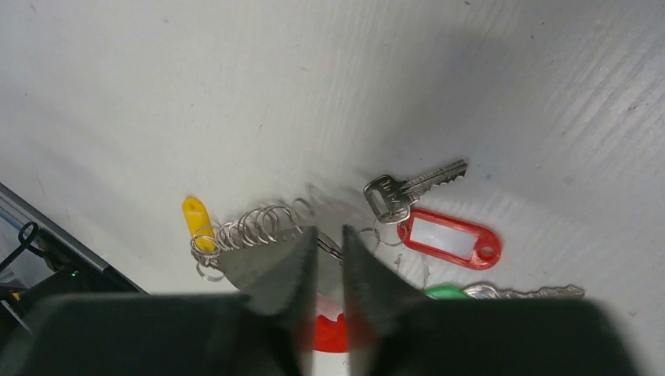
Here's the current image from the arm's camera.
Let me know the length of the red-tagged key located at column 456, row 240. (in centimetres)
Tip to tip, the red-tagged key located at column 456, row 240 measures about 4.8 cm.
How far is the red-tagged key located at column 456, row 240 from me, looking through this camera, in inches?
The estimated depth of the red-tagged key located at column 456, row 240 from the camera is 6.4 in.
